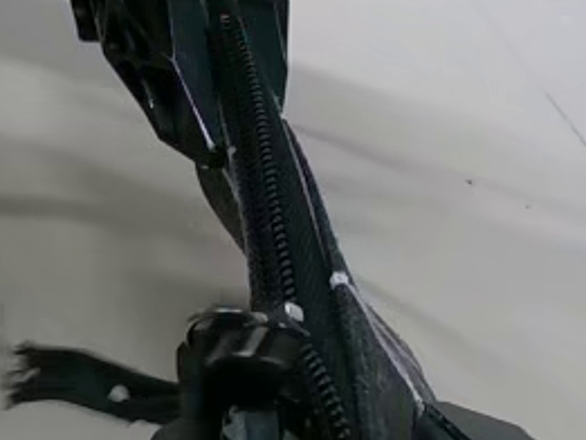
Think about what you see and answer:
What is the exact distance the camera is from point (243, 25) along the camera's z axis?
16.0 centimetres

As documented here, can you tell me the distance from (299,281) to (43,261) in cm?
18.2

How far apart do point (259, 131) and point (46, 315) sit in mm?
137

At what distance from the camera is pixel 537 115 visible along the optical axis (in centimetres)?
46.8

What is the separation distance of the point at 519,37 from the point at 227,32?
42.0 centimetres

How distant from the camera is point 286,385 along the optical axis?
0.080 meters

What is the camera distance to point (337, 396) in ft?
0.259

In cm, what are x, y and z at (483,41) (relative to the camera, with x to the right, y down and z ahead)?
(10.6, -9.8, 51.9)

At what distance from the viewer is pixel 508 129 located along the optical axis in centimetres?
44.2

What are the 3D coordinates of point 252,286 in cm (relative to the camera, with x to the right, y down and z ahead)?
(-0.4, 0.7, 9.6)

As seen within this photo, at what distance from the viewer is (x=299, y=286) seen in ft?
0.300

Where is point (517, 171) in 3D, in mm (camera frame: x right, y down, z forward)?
(101, -20, 413)

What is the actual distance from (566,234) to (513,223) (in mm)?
28

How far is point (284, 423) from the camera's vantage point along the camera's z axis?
0.076 metres

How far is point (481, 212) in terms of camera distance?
37.4 centimetres

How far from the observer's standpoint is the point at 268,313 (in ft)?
0.290
